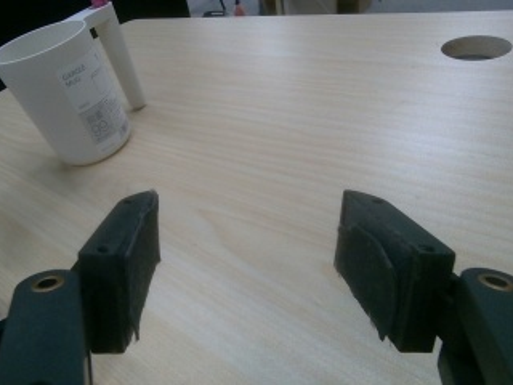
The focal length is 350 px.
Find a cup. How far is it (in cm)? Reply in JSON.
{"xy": [47, 64], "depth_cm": 23.5}
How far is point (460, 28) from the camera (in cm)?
32.5
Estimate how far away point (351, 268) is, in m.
0.090
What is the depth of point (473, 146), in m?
0.211
